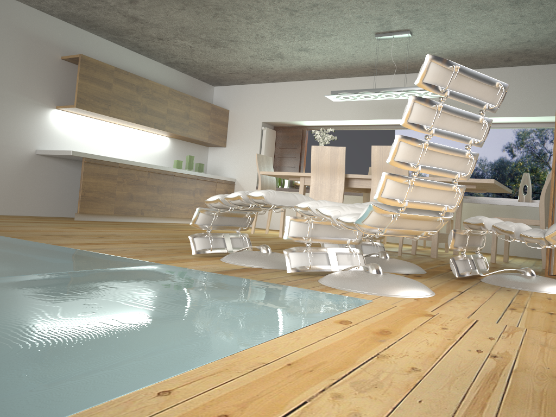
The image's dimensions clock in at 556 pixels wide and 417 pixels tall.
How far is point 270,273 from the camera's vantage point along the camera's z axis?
2445 mm

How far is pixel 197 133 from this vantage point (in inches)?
306

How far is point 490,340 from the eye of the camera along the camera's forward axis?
1.41m

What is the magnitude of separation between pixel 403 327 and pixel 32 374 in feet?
3.39

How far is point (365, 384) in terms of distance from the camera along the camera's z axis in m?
0.94

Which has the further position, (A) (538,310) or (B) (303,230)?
(B) (303,230)

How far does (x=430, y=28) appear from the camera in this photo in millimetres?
5271

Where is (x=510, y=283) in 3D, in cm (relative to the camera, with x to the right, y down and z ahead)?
(132, 51, 273)

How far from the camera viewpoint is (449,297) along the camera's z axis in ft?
7.09

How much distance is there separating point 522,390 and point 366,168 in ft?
22.1

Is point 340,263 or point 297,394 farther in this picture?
point 340,263

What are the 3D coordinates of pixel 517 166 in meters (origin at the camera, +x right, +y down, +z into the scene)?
(3.26, -0.37, 6.55)

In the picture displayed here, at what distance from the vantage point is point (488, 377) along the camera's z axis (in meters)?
1.06

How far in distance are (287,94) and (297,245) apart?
3927 mm

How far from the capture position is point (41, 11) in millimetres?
5744

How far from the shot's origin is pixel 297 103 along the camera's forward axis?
7.83m

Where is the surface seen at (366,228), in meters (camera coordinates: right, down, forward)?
(0.38, 0.15, 2.07)

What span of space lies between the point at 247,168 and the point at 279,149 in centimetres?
66

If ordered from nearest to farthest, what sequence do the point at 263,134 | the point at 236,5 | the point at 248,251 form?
the point at 248,251 → the point at 236,5 → the point at 263,134

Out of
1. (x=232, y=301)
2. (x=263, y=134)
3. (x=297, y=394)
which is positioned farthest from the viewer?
(x=263, y=134)

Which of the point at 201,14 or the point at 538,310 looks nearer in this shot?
the point at 538,310

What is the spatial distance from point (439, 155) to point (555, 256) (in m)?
1.96

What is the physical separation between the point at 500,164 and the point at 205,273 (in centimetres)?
564
